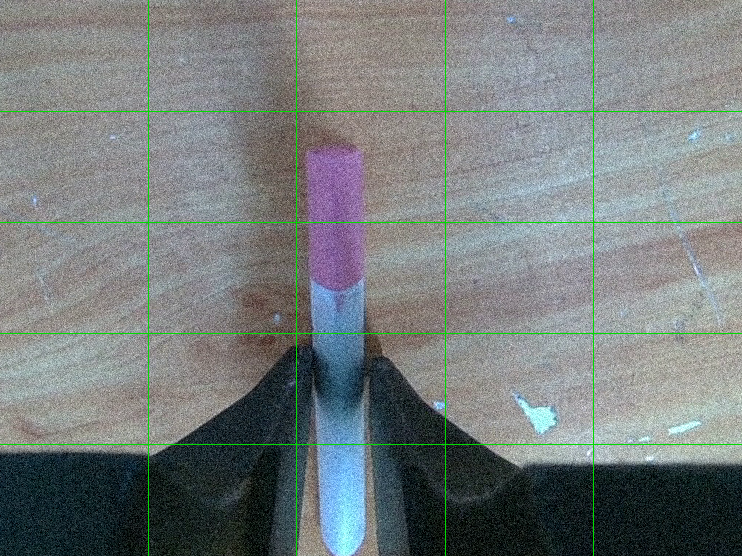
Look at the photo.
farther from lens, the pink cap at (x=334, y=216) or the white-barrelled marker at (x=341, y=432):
The white-barrelled marker.
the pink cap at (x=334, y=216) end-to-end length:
0.03 m.
